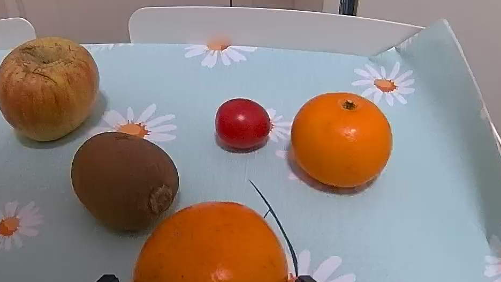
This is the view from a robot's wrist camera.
[request] The arm sets a ruler down so it separates the big streaked apple at pixel (46, 88) from the large orange at pixel (210, 277). Which side of the ruler is the large orange at pixel (210, 277) on in the image, left or right?
[reply] right
[request] If this photo were printed on thin paper and held up to a light, would the medium orange at pixel (340, 139) look to the left or right of the large orange at pixel (210, 277) when seen from the back?
[reply] left
[request] To shift a zoomed-in viewing window from the kiwi at pixel (123, 188) over to the small red fruit at pixel (242, 123), would the window move left or right?
[reply] right
[request] When the medium orange at pixel (340, 139) is spotted before the small red fruit at pixel (242, 123) during a straight side-to-side glance across the photo, toward which side, right or left, is the glance moving?
[reply] left
[request] Reading the picture as a north-up map, is the large orange at pixel (210, 277) further north than the big streaked apple at pixel (46, 88)?
[reply] no
[request] After rotating the image 360 degrees, does the kiwi at pixel (123, 188) appear to the left of the big streaked apple at pixel (46, 88)?
[reply] no
